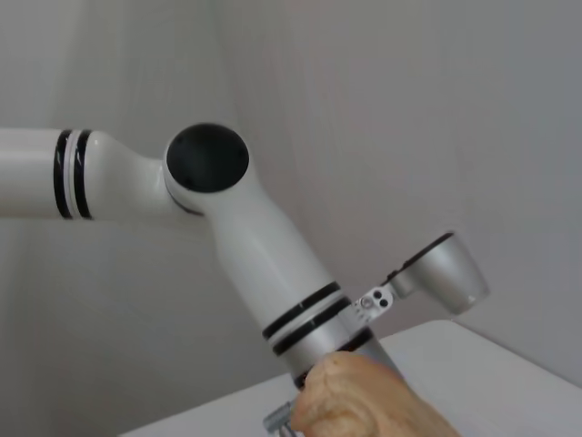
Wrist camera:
Q: I need to know which is nearer the camera, the spot at pixel (x=256, y=19) or the spot at pixel (x=479, y=49).
A: the spot at pixel (x=479, y=49)
Q: I need to know which is nearer the camera, the spot at pixel (x=155, y=85) or the spot at pixel (x=541, y=241).
A: the spot at pixel (x=541, y=241)
Q: I need to know which is nearer the camera, the spot at pixel (x=326, y=188) or the spot at pixel (x=31, y=415).
A: the spot at pixel (x=326, y=188)
Q: Camera-to-spot at pixel (x=212, y=377) range in cm?
A: 138.7 cm
Q: The spot at pixel (x=479, y=49) to the spot at pixel (x=155, y=85), how far in cm?
A: 84.9 cm
